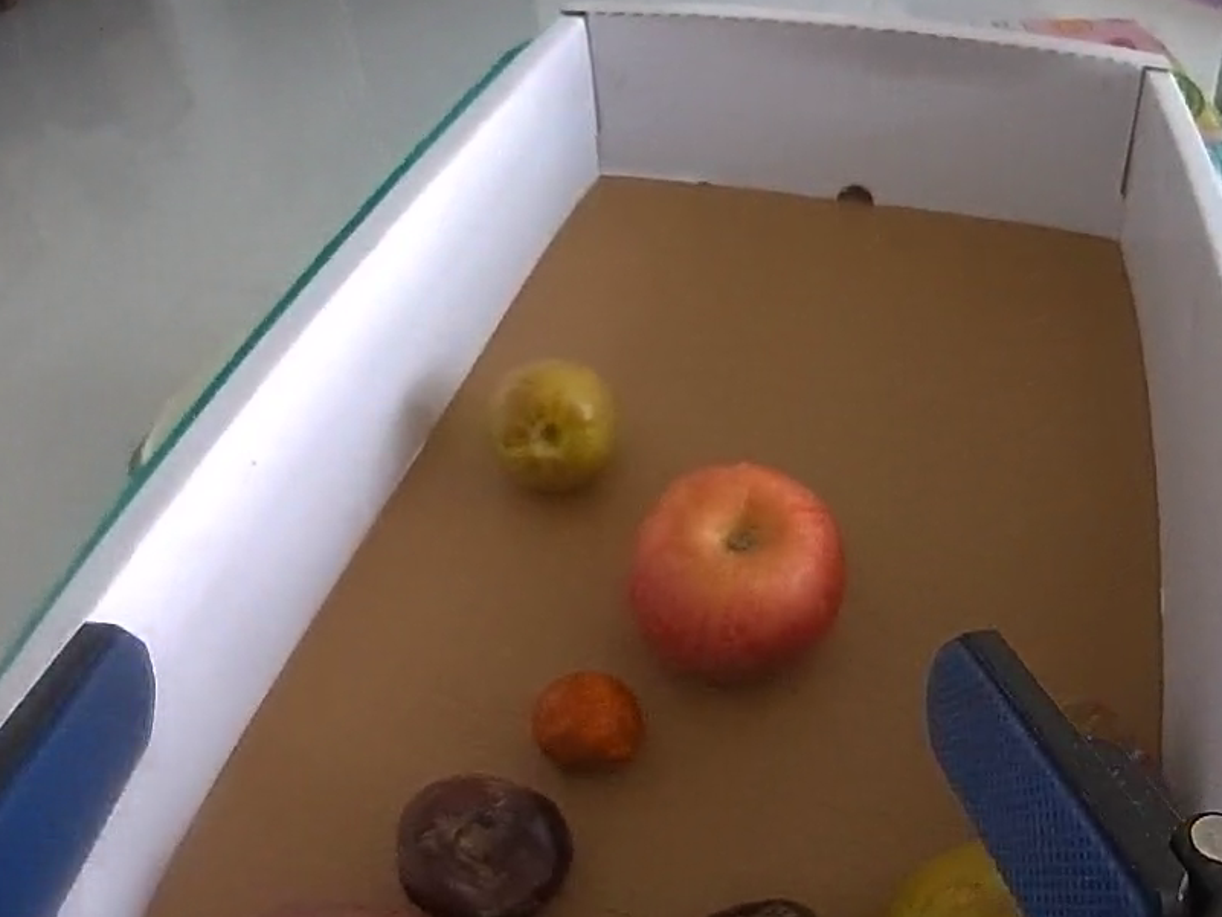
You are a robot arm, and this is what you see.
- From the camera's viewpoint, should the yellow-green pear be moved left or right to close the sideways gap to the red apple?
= right
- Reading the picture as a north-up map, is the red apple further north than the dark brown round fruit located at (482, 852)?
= yes
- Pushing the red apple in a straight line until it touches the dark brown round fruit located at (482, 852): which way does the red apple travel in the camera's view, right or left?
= left
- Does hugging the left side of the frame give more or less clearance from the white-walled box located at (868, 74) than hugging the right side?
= more
